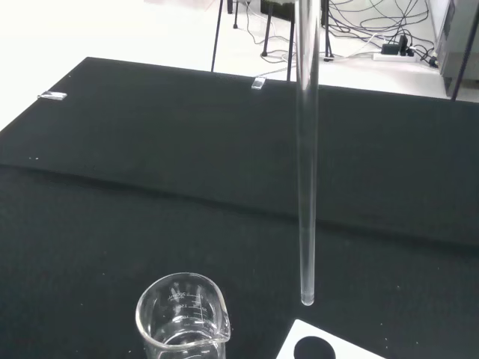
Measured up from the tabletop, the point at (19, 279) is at 0 millimeters.
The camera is 397 millimeters above the tabletop.
